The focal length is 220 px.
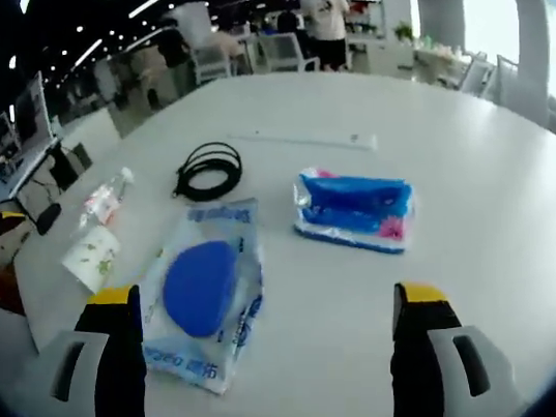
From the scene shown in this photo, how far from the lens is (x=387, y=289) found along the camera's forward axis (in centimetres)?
18.4

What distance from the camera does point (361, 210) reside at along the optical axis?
0.236 metres

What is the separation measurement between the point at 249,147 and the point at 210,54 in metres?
2.803

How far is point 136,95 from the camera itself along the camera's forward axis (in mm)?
3416

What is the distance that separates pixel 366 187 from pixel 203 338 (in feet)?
0.727

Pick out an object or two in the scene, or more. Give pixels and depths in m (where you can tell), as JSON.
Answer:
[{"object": "clear wipes pouch", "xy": [205, 295]}, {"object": "table", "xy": [509, 259]}, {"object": "blue tissue pack", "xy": [354, 208], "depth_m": 0.239}, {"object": "black coiled cable", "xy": [206, 169]}]

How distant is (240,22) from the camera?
2.359 metres

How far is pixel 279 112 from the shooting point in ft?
1.615

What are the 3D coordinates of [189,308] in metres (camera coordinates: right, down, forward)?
(-0.082, 0.097, 0.182)

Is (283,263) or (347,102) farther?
(347,102)

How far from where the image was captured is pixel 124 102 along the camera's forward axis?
339.6 centimetres

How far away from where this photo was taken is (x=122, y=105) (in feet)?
11.114

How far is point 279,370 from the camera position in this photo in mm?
147

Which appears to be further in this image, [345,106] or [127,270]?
[345,106]

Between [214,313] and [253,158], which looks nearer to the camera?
[214,313]

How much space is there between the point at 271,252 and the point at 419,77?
144.96 inches

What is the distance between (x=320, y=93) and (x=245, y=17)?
3.121 meters

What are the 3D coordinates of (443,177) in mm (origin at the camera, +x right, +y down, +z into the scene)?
(262, -43, 272)
